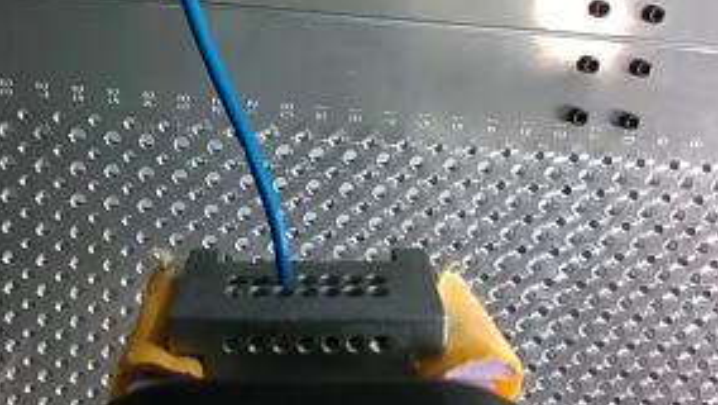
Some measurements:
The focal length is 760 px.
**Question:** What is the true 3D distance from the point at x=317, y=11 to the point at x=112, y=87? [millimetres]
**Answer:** That's roughly 124 mm.

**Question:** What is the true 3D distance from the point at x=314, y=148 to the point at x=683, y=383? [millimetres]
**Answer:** That's roughly 289 mm.

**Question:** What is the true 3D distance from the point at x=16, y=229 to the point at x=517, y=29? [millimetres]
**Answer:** That's roughly 315 mm.

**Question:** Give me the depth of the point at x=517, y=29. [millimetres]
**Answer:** About 435 mm.

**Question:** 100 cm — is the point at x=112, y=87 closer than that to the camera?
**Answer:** Yes.

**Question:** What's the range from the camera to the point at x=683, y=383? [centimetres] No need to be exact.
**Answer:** Approximately 52 cm.

